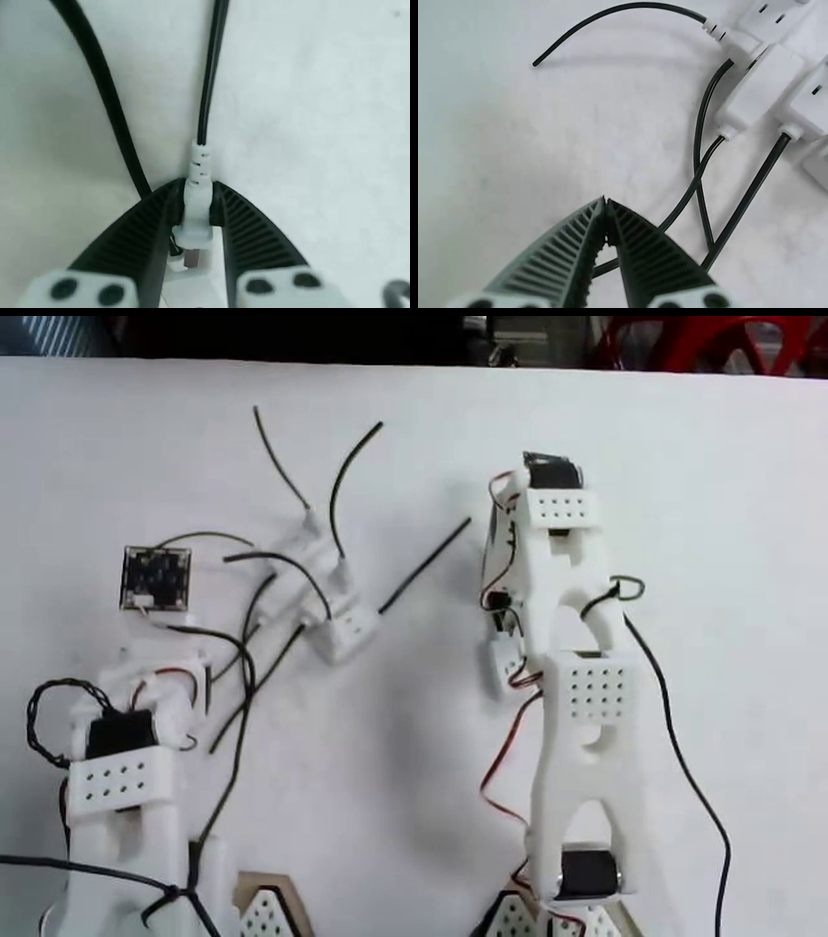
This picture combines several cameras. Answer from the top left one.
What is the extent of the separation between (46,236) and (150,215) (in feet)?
0.315

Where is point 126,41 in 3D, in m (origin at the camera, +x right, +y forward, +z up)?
(-0.028, 0.108, 0.040)

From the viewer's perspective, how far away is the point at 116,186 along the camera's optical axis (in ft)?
0.469

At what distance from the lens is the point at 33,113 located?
0.122 meters

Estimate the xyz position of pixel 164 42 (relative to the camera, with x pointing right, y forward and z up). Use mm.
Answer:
(-14, 108, 39)

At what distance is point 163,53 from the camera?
110mm

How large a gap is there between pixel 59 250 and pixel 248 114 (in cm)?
13.7

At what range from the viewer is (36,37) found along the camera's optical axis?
0.105m

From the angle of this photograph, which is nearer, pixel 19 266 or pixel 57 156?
pixel 57 156

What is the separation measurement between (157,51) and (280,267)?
0.277 feet

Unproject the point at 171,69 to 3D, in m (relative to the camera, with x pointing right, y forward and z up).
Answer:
(-0.012, 0.113, 0.031)

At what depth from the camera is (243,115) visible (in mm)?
123

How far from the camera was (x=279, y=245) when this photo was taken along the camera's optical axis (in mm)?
94

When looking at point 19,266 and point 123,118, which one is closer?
point 123,118

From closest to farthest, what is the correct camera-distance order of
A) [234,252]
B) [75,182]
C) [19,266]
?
[234,252]
[75,182]
[19,266]

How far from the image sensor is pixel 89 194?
147mm

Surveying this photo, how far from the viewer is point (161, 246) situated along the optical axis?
3.98 inches

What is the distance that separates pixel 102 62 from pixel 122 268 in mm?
72

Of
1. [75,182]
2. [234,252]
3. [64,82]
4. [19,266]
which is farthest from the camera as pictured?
[19,266]

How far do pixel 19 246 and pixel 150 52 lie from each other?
14.3 centimetres

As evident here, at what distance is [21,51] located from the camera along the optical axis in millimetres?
108

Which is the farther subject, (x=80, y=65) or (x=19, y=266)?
(x=19, y=266)
